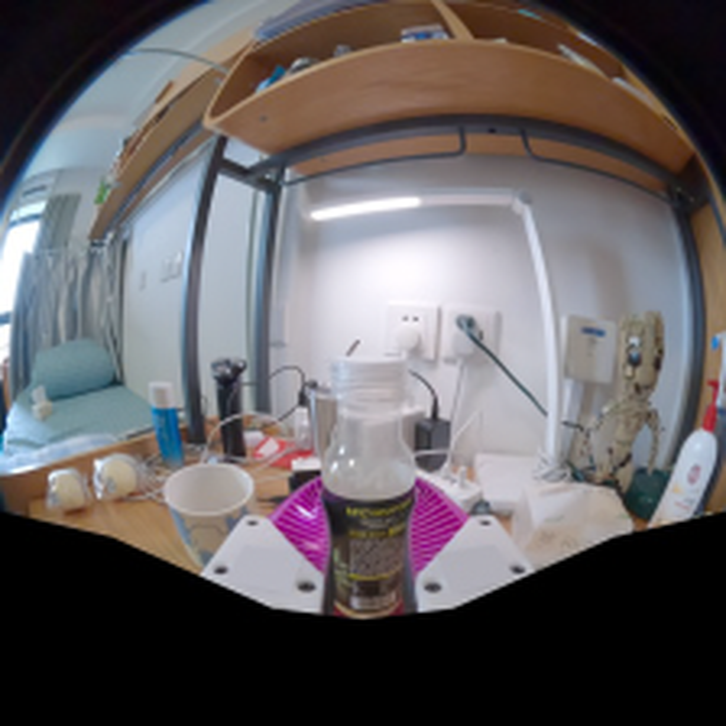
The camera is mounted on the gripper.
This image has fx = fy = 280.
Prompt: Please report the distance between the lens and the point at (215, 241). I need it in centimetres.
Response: 64.1 cm.

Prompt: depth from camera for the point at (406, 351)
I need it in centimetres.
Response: 44.3 cm.

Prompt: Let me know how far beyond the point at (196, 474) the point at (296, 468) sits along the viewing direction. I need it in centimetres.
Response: 8.1 cm.

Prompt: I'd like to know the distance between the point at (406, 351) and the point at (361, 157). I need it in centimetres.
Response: 34.9 cm.

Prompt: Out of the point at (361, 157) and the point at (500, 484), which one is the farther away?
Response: The point at (361, 157).

